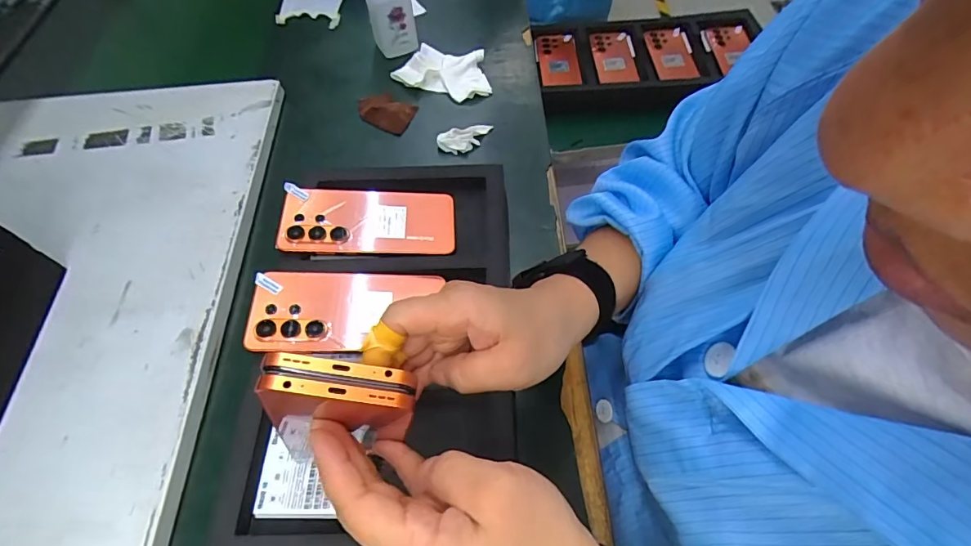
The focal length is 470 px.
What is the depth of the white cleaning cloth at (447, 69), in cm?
62.7
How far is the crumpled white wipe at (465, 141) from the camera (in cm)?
56.2
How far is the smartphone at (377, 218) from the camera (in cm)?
47.0
